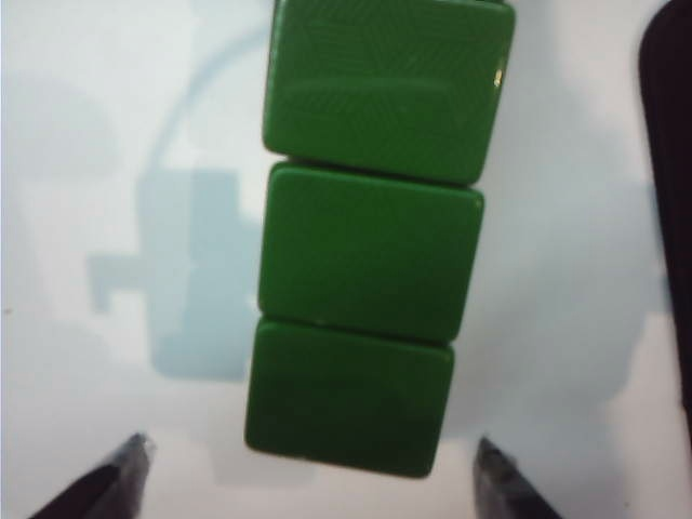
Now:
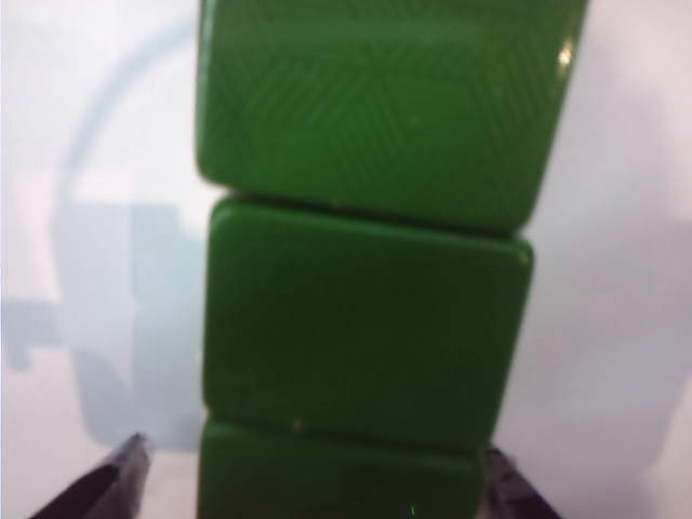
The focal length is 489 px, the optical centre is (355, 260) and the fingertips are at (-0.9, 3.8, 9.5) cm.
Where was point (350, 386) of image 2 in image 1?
[359, 292]
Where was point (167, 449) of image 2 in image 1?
[214, 380]
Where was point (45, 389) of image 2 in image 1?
[121, 329]
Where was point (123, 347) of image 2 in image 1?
[181, 299]
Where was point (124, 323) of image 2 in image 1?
[182, 280]
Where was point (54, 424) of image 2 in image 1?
[126, 359]
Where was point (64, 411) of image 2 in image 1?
[135, 348]
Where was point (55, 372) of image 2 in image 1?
[131, 315]
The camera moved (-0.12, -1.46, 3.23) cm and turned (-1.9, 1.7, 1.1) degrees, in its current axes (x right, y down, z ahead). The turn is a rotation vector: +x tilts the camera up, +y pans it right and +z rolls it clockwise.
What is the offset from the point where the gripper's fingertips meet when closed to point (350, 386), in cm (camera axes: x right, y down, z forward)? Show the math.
In image 1: (359, 292)
Lens distortion: small
Corrected for the turn = (359, 292) rotated by (1.9, -1.7, -1.1) degrees = (345, 276)
Parallax in y = 276 − 386 = -110 px
Pixels from centre = 276 − 260 = 16 px
Depth = (focal length × move down − pixels from centre × move ahead) / parallax = (489 × (-1.46) − 16 × 3.23) / (-110) = (-713.94 − 51.68) / (-110) = -765.62 / (-110) = 7.0 cm
Right of the camera = (x − centre x) × depth / focal length = (350 − 355) × 7.0 / 489 = -0.1 cm
Down from the camera = (y − centre y) × depth / focal length = (386 − 260) × 7.0 / 489 = 1.8 cm
From the fingertips = (right, down, depth) − fingertips = (-0.1, 1.8, 7.0) − (-0.9, 3.8, 9.5) = (0.8, -2.0, -2.5) cm
Would the fingertips close on that exact spot? no
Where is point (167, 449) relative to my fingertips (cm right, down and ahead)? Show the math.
In image 1: (214, 380)
Lens distortion: small
Corrected for the turn = (214, 380) rotated by (1.9, -1.7, -1.1) degrees = (201, 367)
Parallax in y = 367 − 449 = -82 px
Pixels from centre = 367 − 260 = 107 px
Depth = (focal length × move down − pixels from centre × move ahead) / parallax = (489 × (-1.46) − 107 × 3.23) / (-82) = (-713.94 − 345.61) / (-82) = -1059.55 / (-82) = 12.9 cm
Right of the camera = (x − centre x) × depth / focal length = (167 − 355) × 12.9 / 489 = -5.0 cm
Down from the camera = (y − centre y) × depth / focal length = (449 − 260) × 12.9 / 489 = 5.0 cm
From the fingertips = (right, down, depth) − fingertips = (-5.0, 5.0, 12.9) − (-0.9, 3.8, 9.5) = (-4.1, 1.2, 3.4) cm
Would the fingertips close on that exact spot? no
